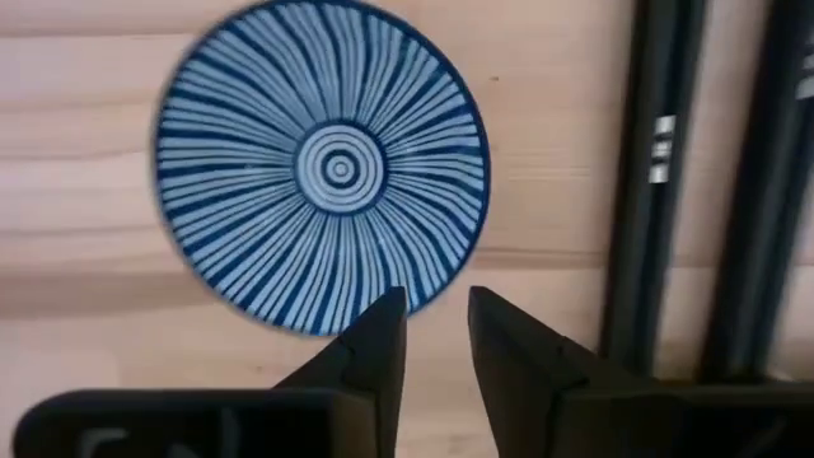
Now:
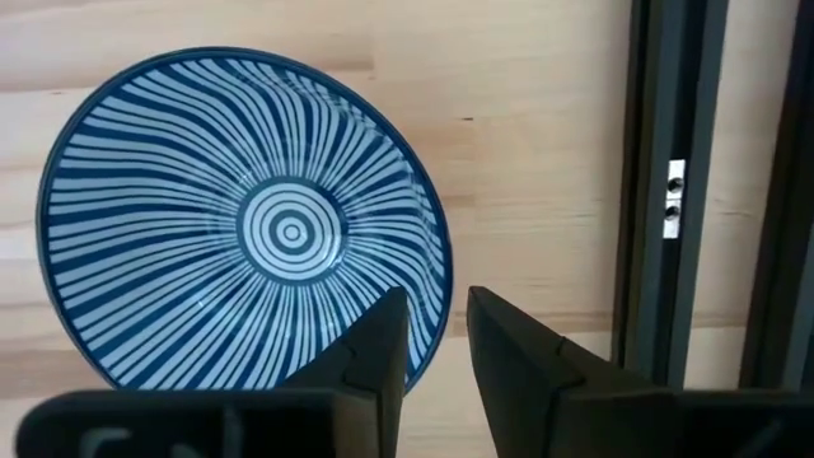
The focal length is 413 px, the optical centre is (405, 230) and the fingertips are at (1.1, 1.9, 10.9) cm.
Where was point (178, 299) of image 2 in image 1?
[238, 222]
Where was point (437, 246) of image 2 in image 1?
[477, 178]
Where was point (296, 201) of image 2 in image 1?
[347, 141]
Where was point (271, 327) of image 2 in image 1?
[317, 251]
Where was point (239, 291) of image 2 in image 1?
[291, 220]
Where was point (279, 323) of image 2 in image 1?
[324, 248]
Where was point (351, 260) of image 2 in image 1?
[390, 195]
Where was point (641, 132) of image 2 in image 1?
[638, 95]
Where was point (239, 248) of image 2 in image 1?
[294, 181]
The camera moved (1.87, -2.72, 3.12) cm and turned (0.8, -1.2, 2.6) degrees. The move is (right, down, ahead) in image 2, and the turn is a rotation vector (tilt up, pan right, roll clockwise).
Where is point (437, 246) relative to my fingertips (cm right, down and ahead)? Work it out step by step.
Same point in image 1: (477, 178)
Lens distortion: small
With the camera's turn undone = (477, 178) rotated by (-0.8, 1.2, -2.6) degrees = (484, 180)
Disparity in y = 180 - 246 = -66 px
Pixels from centre = 180 - 230 = -50 px
Depth = (focal length * move down - pixels from centre * move ahead) / disparity = (413 * (-2.72) - (-50) * 3.12) / (-66) = (-1123.36 - (-156)) / (-66) = -967.36 / (-66) = 14.7 cm
Right of the camera = (x - centre x) * depth / focal length = (437 - 405) * 14.7 / 413 = 1.1 cm
Down from the camera = (y - centre y) * depth / focal length = (246 - 230) * 14.7 / 413 = 0.6 cm
From the fingertips = (right, down, depth) - fingertips = (1.1, 0.6, 14.7) - (1.1, 1.9, 10.9) = (0.0, -1.3, 3.8) cm
Between the fingers? no
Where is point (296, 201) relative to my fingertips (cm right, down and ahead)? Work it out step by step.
Same point in image 1: (347, 141)
Lens distortion: small
With the camera's turn undone = (347, 141) rotated by (-0.8, 1.2, -2.6) degrees = (352, 150)
Disparity in x = 352 - 296 = 56 px
Pixels from centre = 352 - 405 = -53 px
Depth = (focal length * move right - pixels from centre * move ahead) / disparity = (413 * 1.87 - (-53) * 3.12) / 56 = (772.31 - (-165.36)) / 56 = 937.67 / 56 = 16.7 cm
Right of the camera = (x - centre x) * depth / focal length = (296 - 405) * 16.7 / 413 = -4.4 cm
Down from the camera = (y - centre y) * depth / focal length = (201 - 230) * 16.7 / 413 = -1.2 cm
From the fingertips = (right, down, depth) - fingertips = (-4.4, -1.2, 16.7) - (1.1, 1.9, 10.9) = (-5.5, -3.1, 5.8) cm
Between the fingers? no
